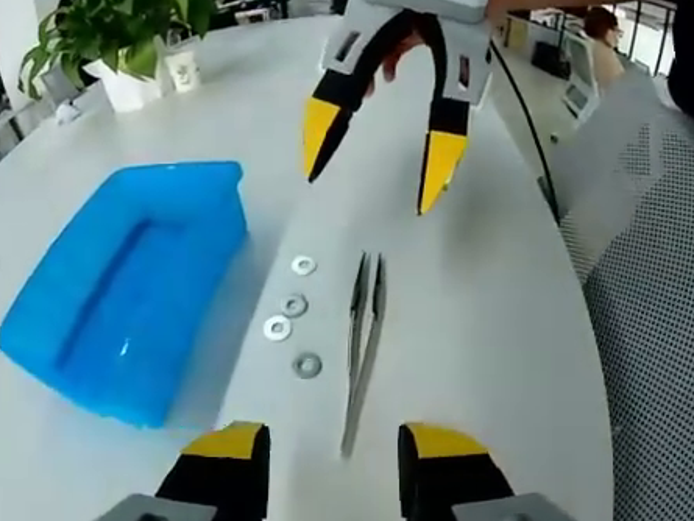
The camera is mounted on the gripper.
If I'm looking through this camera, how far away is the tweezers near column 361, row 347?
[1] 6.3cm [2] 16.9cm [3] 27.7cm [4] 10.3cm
2
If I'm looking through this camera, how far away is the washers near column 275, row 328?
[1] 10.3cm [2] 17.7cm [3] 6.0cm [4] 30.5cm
2
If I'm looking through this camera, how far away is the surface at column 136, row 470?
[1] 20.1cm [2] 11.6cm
2
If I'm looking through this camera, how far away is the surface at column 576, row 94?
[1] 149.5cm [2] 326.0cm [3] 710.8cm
1
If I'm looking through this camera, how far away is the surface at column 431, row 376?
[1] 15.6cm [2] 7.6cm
1
